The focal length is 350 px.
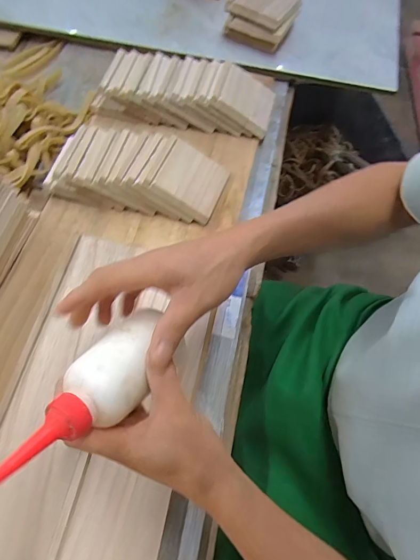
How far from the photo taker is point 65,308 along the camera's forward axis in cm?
26.6

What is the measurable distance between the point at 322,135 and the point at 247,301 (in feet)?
4.16

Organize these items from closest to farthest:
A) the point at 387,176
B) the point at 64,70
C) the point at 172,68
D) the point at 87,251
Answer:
the point at 387,176 < the point at 87,251 < the point at 172,68 < the point at 64,70

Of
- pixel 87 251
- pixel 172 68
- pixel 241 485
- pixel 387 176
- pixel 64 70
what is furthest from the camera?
pixel 64 70

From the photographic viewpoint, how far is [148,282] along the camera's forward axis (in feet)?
0.86

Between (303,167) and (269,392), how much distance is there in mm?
1082

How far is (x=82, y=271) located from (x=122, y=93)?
27.8 centimetres

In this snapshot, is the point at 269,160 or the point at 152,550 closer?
the point at 152,550

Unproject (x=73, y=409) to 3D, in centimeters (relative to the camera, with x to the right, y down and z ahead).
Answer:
(-8.9, 8.4, 22.7)

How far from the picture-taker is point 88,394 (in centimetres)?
23.9

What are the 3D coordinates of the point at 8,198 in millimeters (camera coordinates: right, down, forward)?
(-229, -92, 397)

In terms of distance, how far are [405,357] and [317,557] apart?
0.16 m

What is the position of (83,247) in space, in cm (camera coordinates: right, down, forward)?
(-15.6, -4.1, 43.1)

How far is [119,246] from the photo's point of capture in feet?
1.44

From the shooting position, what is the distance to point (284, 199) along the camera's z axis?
1267 millimetres

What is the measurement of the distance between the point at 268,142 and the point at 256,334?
0.30m

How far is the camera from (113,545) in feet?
1.00

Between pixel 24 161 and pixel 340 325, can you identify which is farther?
pixel 24 161

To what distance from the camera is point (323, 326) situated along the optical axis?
44.4cm

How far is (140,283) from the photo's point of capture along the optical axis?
0.857ft

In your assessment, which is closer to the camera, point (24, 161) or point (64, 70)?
point (24, 161)

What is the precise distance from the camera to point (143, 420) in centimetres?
25.2

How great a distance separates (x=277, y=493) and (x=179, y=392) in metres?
0.22
